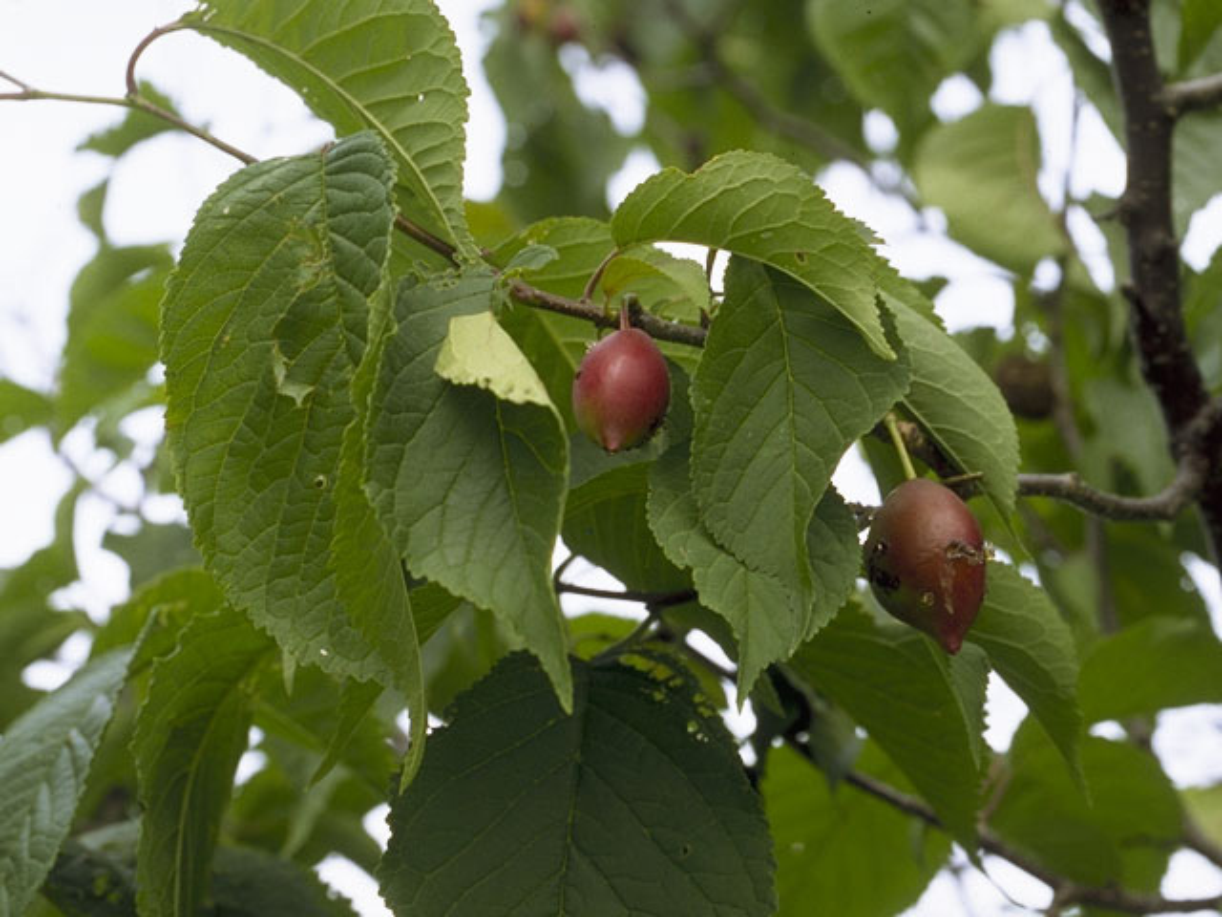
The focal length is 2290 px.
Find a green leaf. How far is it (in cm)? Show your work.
Position in the image: (285, 398)
Endpoints: (273, 161), (300, 658)
Size in the image = √((300 - 273)² + (658 - 161)²) = 498 px
Real size ≈ 9.9 cm
Distance from the camera = focal length × real size / size in the image = 2290 × 9.9 / 498 = 45.5 cm
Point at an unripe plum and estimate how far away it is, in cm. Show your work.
Position in the image: (927, 560)
Endpoints: (907, 482), (949, 652)
Size in the image = √((949 - 907)² + (652 - 482)²) = 175 px
Real size ≈ 3.5 cm
Distance from the camera = focal length × real size / size in the image = 2290 × 3.5 / 175 = 45.8 cm
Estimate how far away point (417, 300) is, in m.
0.45
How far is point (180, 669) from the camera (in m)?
0.54
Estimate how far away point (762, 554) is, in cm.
45.0
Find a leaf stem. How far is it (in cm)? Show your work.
Position in the image: (144, 48)
Endpoints: (128, 96), (176, 20)
Size in the image = √((176 - 128)² + (96 - 20)²) = 90 px
Real size ≈ 2.0 cm
Distance from the camera = focal length × real size / size in the image = 2290 × 2.0 / 90 = 50.9 cm
